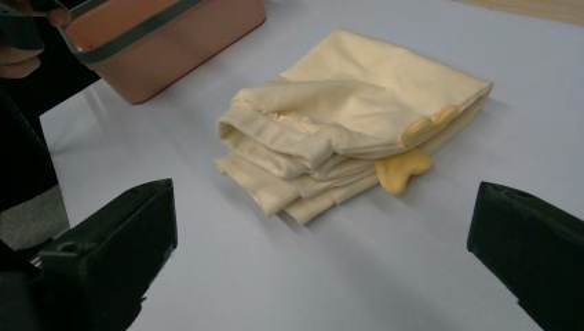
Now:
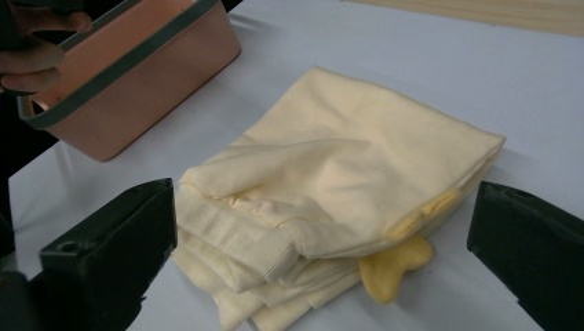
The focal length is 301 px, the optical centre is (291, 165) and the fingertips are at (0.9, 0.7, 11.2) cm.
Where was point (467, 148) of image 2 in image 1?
[463, 88]
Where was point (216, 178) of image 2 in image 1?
[266, 97]
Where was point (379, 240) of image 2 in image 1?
[395, 144]
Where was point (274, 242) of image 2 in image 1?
[315, 139]
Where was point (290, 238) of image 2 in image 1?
[328, 136]
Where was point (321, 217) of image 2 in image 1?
[349, 129]
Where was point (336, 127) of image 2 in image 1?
[357, 74]
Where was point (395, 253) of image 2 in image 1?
[404, 160]
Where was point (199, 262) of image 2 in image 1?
[247, 163]
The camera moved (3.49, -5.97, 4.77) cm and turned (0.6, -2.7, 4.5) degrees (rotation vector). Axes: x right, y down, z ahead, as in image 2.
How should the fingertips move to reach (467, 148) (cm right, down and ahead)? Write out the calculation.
Same point in image 1: (463, 88)
Lens distortion: small
Without the rotation = (463, 88) rotated by (-0.6, 2.7, -4.5) degrees = (475, 75)
Disparity in y = 75 - 148 = -73 px
Pixels from centre = 75 - 165 = -90 px
Depth = (focal length · move down - pixels from centre · move ahead) / disparity = (301 · (-5.97) - (-90) · 4.77) / (-73) = (-1796.97 - (-429.3)) / (-73) = -1367.67 / (-73) = 18.7 cm
Right of the camera = (x - centre x) · depth / focal length = (467 - 291) · 18.7 / 301 = 10.9 cm
Down from the camera = (y - centre y) · depth / focal length = (148 - 165) · 18.7 / 301 = -1.1 cm
From the fingertips = (right, down, depth) - fingertips = (10.9, -1.1, 18.7) - (0.9, 0.7, 11.2) = (10.0, -1.8, 7.5) cm
Would the fingertips close on that exact spot? no
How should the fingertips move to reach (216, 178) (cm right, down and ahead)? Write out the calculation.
Same point in image 1: (266, 97)
Lens distortion: small
Without the rotation = (266, 97) rotated by (-0.6, 2.7, -4.5) degrees = (275, 102)
Disparity in y = 102 - 178 = -76 px
Pixels from centre = 102 - 165 = -63 px
Depth = (focal length · move down - pixels from centre · move ahead) / disparity = (301 · (-5.97) - (-63) · 4.77) / (-76) = (-1796.97 - (-300.51)) / (-76) = -1496.46 / (-76) = 19.7 cm
Right of the camera = (x - centre x) · depth / focal length = (216 - 291) · 19.7 / 301 = -4.9 cm
Down from the camera = (y - centre y) · depth / focal length = (178 - 165) · 19.7 / 301 = 0.9 cm
From the fingertips = (right, down, depth) - fingertips = (-4.9, 0.9, 19.7) - (0.9, 0.7, 11.2) = (-5.8, 0.2, 8.5) cm
Would the fingertips close on that exact spot? no
